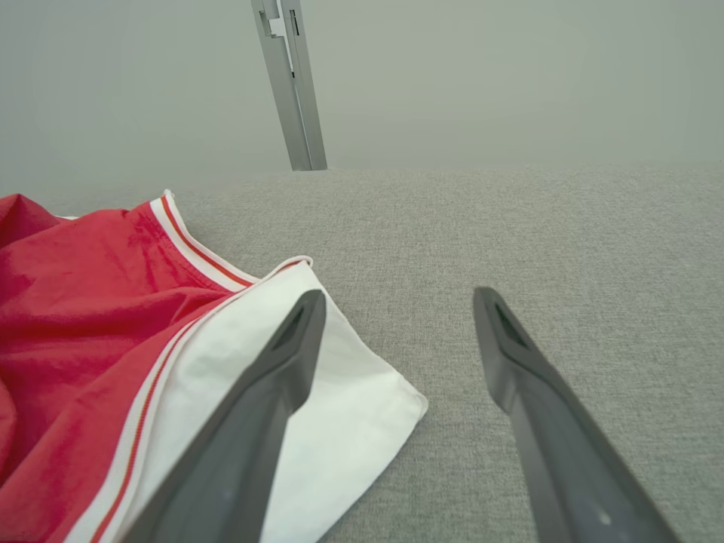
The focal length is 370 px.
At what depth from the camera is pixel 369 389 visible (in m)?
0.173

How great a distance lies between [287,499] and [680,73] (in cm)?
77.6

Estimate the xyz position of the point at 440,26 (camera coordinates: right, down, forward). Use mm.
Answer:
(121, -376, 556)

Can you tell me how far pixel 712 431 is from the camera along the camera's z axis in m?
0.149

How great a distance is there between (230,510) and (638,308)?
0.230 meters

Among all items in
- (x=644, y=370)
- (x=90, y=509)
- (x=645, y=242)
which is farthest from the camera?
(x=645, y=242)

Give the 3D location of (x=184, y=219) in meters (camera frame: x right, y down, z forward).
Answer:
(-0.156, -0.046, 0.336)

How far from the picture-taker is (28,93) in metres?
0.725

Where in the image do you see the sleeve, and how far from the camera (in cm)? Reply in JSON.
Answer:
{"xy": [355, 400], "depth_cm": 17.0}

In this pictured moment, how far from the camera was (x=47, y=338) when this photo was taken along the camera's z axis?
0.213 m

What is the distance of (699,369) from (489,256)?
0.126 m

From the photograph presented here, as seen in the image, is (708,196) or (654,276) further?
(708,196)

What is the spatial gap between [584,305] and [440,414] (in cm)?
11.2

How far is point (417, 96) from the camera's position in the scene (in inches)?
24.60

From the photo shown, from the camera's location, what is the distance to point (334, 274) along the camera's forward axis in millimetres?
250

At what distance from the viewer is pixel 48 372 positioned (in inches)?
7.90

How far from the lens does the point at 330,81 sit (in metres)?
0.632

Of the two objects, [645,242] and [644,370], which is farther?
[645,242]

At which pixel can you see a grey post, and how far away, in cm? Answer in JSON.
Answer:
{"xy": [292, 83], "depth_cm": 64.5}
